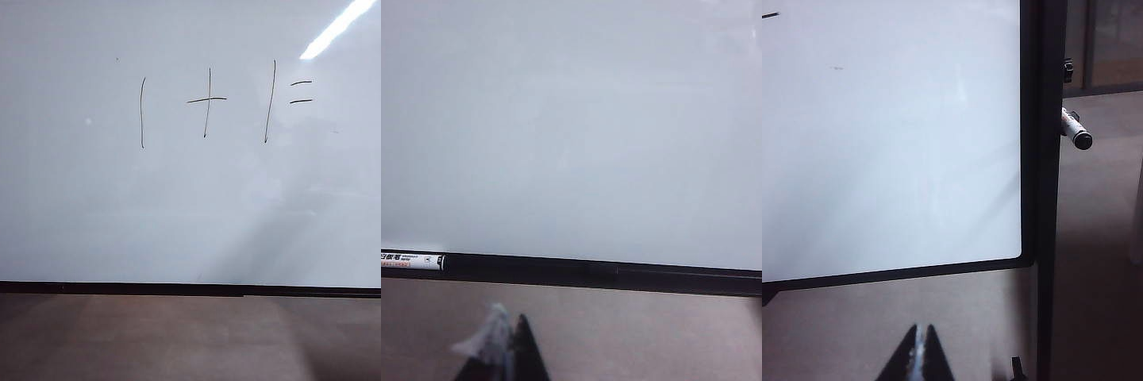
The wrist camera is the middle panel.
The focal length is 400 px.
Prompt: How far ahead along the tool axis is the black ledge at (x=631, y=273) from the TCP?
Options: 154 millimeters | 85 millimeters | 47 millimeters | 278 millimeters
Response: 278 millimeters

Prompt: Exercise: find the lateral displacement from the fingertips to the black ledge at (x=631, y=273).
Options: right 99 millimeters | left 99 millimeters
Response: right 99 millimeters

